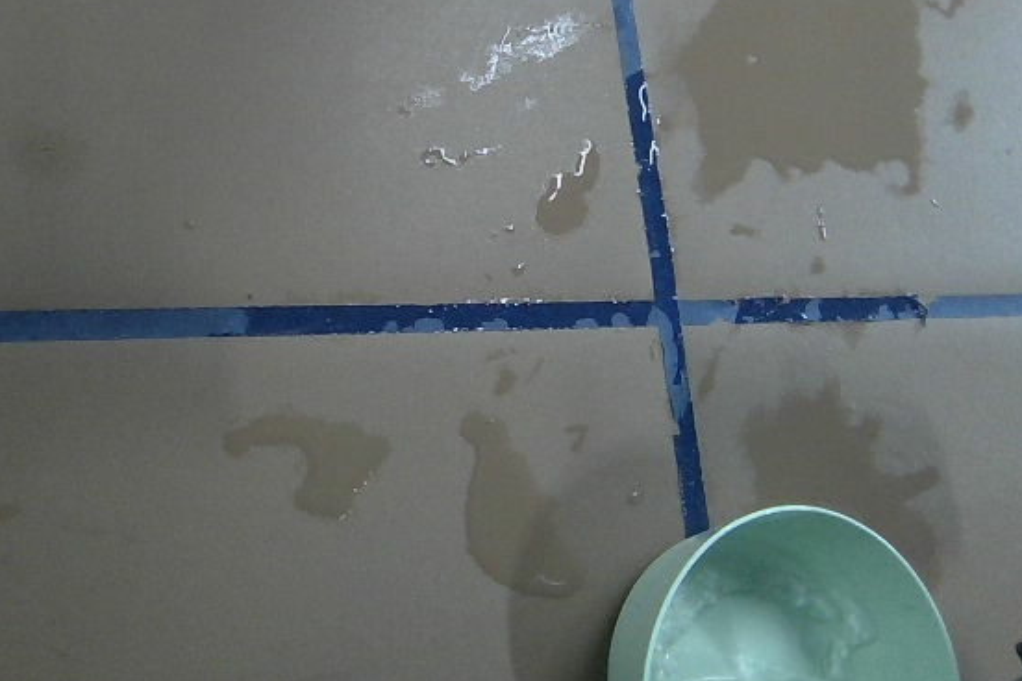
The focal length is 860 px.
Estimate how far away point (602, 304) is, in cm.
32.6
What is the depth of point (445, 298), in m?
0.308
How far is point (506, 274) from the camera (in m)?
0.317
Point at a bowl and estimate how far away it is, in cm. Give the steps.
Pixel: (797, 596)
Edges: (628, 596), (930, 596)
Size in pixels = 930 - 628 = 302 px
Real size ≈ 10.2 cm
Distance = focal length × real size / size in pixels = 860 × 10.2 / 302 = 29.0 cm
